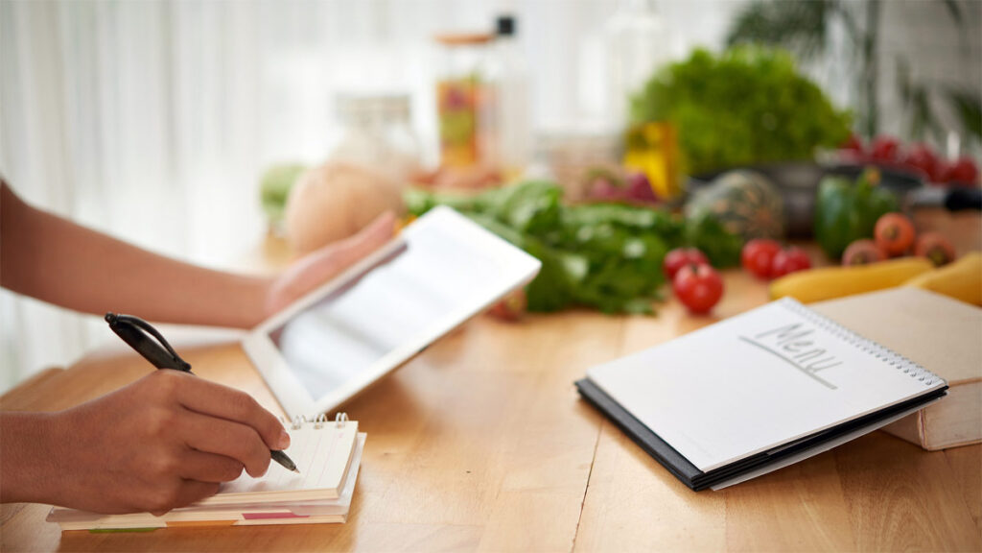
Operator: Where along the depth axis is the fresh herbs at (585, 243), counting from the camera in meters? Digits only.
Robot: 1.239
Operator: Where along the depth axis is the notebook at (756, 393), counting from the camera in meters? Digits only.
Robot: 0.902
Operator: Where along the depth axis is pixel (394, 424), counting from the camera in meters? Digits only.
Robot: 0.966
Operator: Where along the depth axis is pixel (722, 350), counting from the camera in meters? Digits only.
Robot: 0.958
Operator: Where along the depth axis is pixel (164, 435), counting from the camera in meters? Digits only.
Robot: 0.796
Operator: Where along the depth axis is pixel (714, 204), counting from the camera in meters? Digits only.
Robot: 1.349
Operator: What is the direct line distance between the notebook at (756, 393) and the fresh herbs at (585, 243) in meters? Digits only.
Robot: 0.367
